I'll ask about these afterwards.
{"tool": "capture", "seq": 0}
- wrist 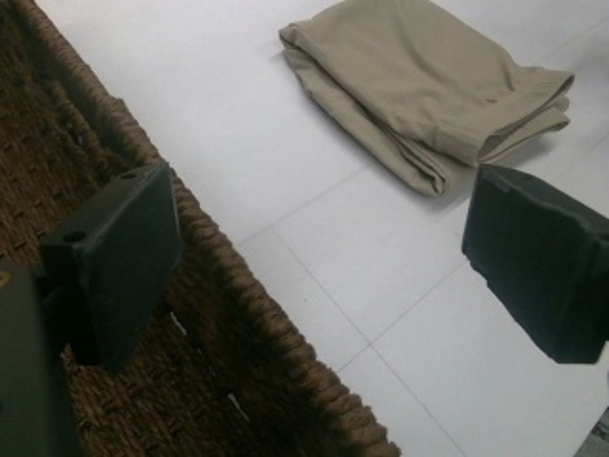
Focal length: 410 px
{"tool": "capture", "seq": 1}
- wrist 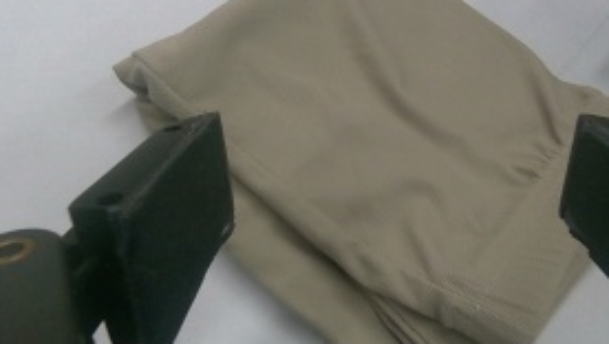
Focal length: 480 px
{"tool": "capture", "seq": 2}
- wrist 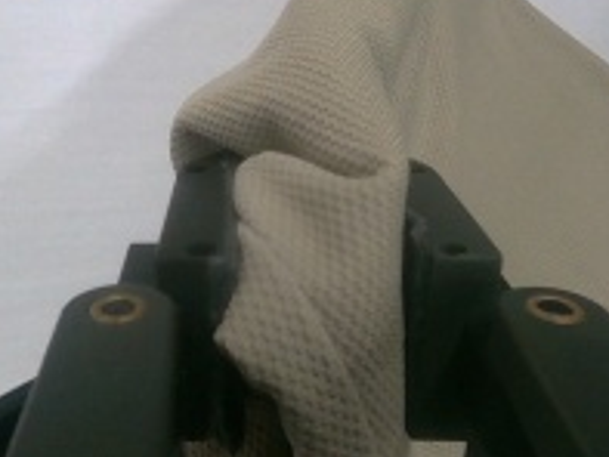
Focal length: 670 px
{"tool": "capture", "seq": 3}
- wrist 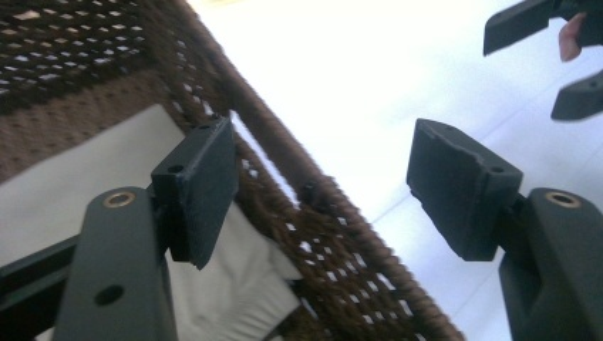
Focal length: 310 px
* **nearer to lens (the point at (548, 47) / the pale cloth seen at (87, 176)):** The pale cloth seen at (87, 176).
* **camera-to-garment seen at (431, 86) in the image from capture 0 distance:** 12 inches.
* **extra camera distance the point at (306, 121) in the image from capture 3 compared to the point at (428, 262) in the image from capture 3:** 2 inches.
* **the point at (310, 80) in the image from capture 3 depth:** 13 inches.
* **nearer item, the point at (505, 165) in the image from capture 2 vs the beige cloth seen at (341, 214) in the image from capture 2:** The beige cloth seen at (341, 214) in the image from capture 2.
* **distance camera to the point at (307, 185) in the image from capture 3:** 6 inches.
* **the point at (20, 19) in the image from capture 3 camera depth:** 9 inches.
